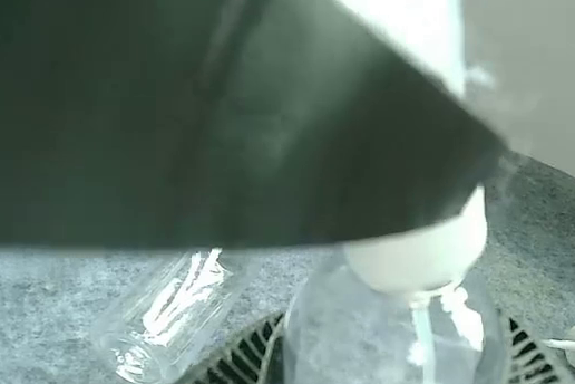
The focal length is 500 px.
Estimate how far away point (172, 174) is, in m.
0.046
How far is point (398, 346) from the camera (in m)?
0.091
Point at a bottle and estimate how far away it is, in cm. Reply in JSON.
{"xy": [395, 345], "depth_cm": 9.1}
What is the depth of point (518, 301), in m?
0.308
